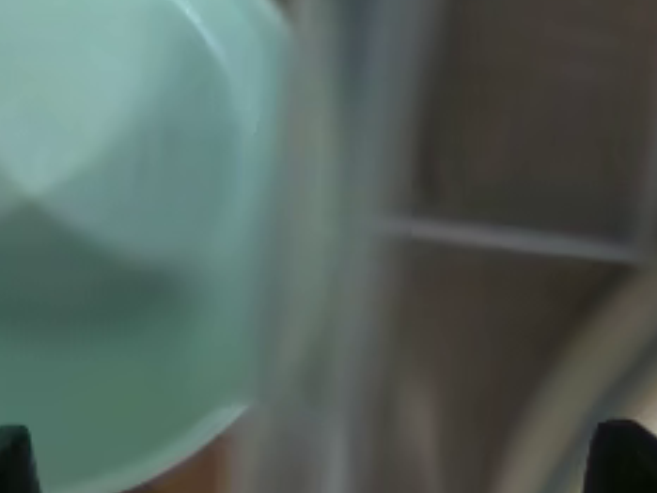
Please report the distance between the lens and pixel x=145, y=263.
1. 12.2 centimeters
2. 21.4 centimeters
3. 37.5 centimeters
2. 21.4 centimeters

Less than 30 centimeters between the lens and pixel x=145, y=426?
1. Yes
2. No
1. Yes

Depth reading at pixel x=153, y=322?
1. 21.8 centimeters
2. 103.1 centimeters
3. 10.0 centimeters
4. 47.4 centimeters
1. 21.8 centimeters

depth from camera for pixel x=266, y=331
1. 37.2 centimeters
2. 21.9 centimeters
2. 21.9 centimeters

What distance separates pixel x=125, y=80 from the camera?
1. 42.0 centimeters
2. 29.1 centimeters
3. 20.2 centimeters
3. 20.2 centimeters

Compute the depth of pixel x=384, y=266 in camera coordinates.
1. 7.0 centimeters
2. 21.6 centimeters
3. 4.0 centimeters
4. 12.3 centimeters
2. 21.6 centimeters

